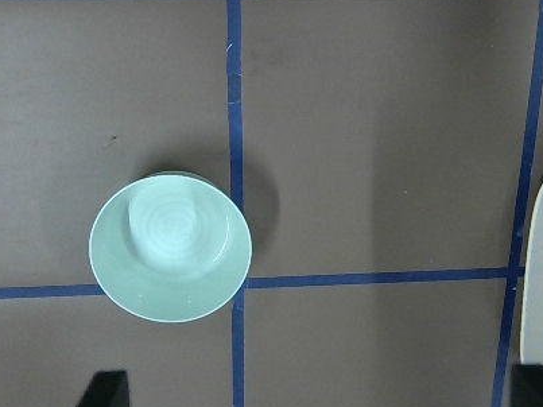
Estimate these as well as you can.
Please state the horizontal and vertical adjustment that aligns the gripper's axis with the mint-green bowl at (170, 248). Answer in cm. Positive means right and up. (-9.4, -5.8)
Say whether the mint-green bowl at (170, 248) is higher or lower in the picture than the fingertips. higher
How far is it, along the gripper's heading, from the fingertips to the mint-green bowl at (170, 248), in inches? 13.7
